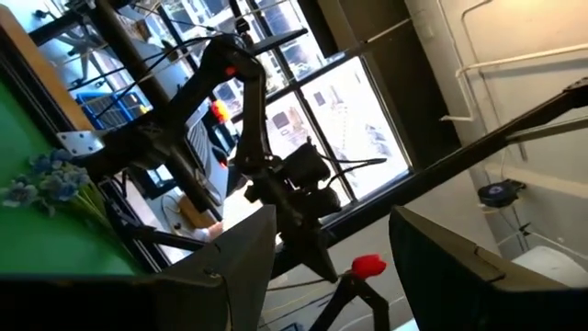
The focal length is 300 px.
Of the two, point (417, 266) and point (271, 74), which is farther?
point (271, 74)

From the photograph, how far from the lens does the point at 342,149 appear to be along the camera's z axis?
372.0 cm

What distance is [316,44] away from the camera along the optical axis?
334.7 cm

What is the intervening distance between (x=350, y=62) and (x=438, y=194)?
6.080ft

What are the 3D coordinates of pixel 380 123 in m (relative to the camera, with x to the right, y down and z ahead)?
(1.040, -0.559, 3.679)

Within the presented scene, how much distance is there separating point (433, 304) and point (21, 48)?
83.2 centimetres

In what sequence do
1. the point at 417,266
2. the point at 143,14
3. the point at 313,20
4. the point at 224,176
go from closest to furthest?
the point at 417,266
the point at 143,14
the point at 224,176
the point at 313,20

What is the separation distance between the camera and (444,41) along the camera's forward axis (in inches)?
113.30

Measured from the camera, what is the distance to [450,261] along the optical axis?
66 mm

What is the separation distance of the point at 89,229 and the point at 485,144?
0.808 meters

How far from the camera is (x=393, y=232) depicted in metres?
0.098

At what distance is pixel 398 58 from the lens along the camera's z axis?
330.2cm

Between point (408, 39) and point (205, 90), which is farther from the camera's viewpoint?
point (408, 39)

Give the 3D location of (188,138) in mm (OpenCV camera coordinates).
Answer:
(-372, -105, 1024)

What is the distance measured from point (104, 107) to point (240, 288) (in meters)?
2.770

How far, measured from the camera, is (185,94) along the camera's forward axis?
596 mm

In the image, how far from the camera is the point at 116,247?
56.3 centimetres
